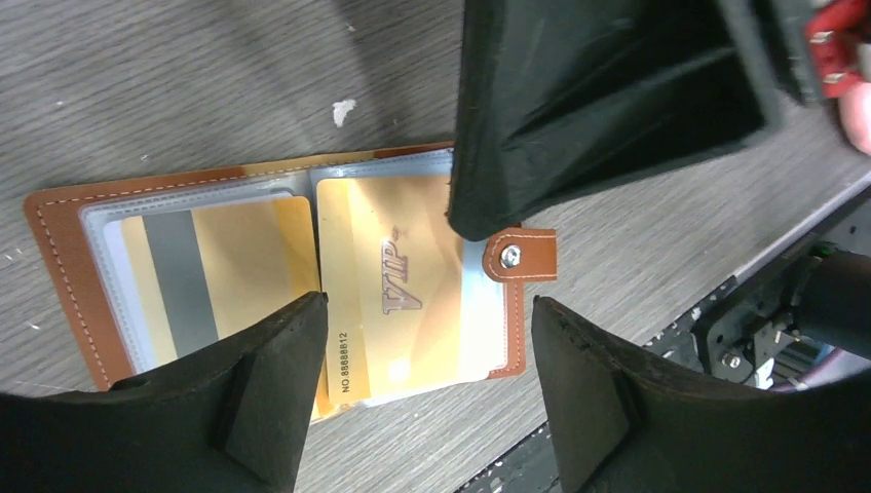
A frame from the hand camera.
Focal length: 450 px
**Would the card holder at [71, 213] remain out ahead of the end effector after it moves 0.02 meters forward?
A. Yes
B. No**
B

**Determine whether the card holder at [71, 213] is positioned to the right of the gripper in the frame.
A. Yes
B. No**
B

